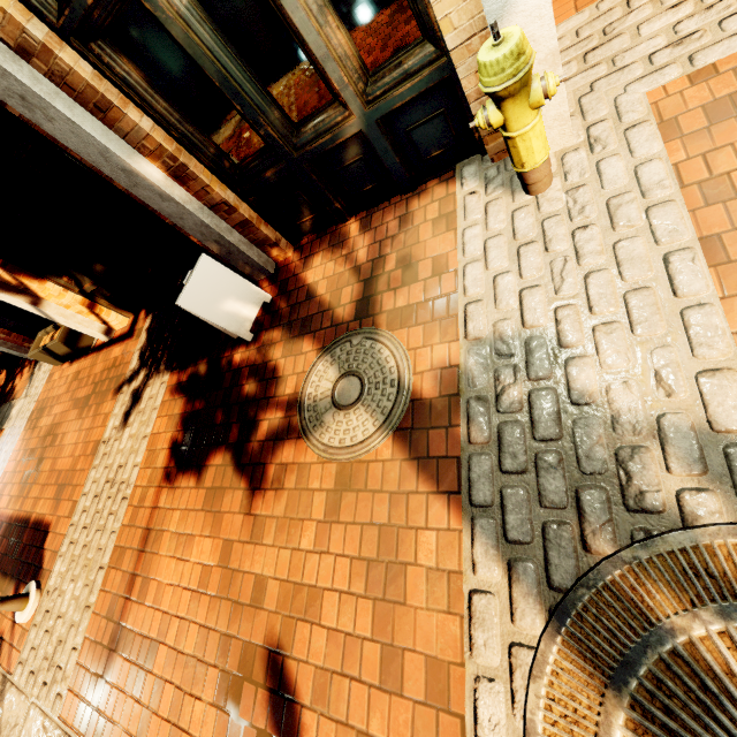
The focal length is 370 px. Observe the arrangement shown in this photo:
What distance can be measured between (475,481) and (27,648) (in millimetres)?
5260

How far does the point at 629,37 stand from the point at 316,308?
308 centimetres

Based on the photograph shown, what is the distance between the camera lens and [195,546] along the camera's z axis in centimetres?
314

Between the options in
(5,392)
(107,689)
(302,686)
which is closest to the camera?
(302,686)

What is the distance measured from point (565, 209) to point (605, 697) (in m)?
2.53

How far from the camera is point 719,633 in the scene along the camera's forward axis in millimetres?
1347

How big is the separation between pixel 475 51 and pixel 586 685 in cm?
331

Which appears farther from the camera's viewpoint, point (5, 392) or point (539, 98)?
point (5, 392)

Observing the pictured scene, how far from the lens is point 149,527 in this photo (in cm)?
364

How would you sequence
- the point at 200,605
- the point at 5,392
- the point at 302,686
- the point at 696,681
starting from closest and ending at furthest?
1. the point at 696,681
2. the point at 302,686
3. the point at 200,605
4. the point at 5,392

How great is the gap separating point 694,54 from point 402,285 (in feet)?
7.48

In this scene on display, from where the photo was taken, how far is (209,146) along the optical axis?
3211 mm

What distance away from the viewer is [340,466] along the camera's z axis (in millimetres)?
2623

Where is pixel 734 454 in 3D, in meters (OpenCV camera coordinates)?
(1.50, 0.35, 1.51)

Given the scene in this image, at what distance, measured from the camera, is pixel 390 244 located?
3.24m

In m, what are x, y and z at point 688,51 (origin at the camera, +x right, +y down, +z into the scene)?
(2.02, -2.01, 2.33)

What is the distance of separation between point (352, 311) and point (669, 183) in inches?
86.7

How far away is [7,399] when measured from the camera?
348 inches

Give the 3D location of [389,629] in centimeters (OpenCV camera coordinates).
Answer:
(12, 143, 202)

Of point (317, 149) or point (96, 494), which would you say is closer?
point (317, 149)

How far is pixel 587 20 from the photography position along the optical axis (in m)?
2.92

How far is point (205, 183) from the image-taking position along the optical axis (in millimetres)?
3299

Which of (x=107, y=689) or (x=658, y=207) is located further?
(x=107, y=689)
